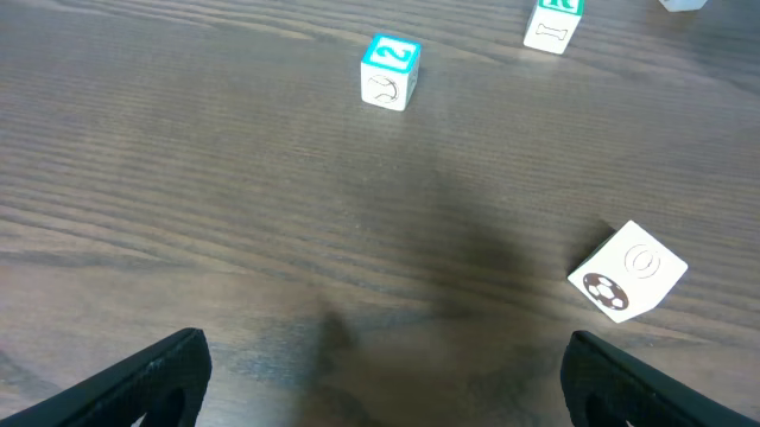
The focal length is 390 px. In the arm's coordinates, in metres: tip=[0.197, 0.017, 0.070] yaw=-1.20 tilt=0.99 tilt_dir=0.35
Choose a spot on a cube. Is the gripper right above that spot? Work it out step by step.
Cube: pixel (392, 57)
Spot straight below the gripper: (374, 388)
Offset right in the picture ≈ 0.007 m
Offset up in the picture ≈ 0.173 m
Picture right, in the arm's axes = (cos(yaw), sin(yaw)) = (cos(-1.20), sin(-1.20)) = (0.362, -0.932)
Picture up, in the arm's axes = (-sin(yaw), cos(yaw)) = (0.932, 0.362)
Move = offset right × picture right + offset up × picture up = 0.007 × (0.362, -0.932) + 0.173 × (0.932, 0.362) = (0.164, 0.056) m
Target = tip + move = (0.197, 0.017) + (0.164, 0.056) = (0.361, 0.073) m
Distance to move = √(0.164² + 0.056²) = 0.173 m
Lined up (within 0.02 m)? 0.173 ≥ 0.02, so no
